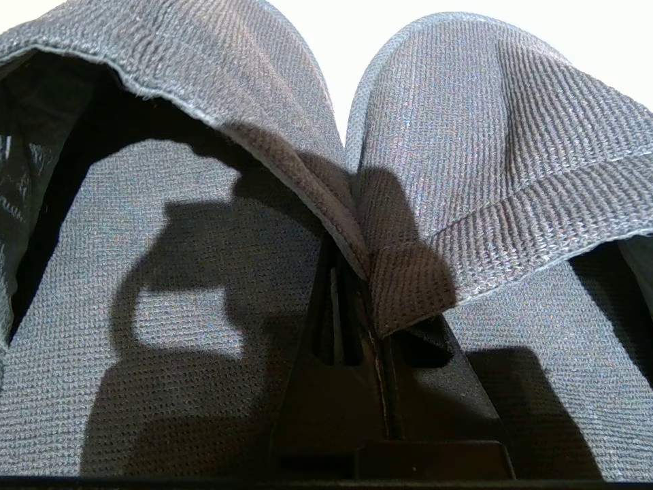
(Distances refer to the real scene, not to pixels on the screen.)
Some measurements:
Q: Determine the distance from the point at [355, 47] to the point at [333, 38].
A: around 2.5 cm
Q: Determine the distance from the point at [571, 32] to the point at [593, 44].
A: around 3.0 cm
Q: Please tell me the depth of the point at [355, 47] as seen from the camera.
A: around 47.1 cm
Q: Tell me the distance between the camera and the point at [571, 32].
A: around 48.2 cm
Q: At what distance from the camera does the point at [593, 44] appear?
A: around 48.7 cm
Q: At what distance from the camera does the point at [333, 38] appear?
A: around 46.8 cm
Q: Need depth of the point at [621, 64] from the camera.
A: around 49.4 cm
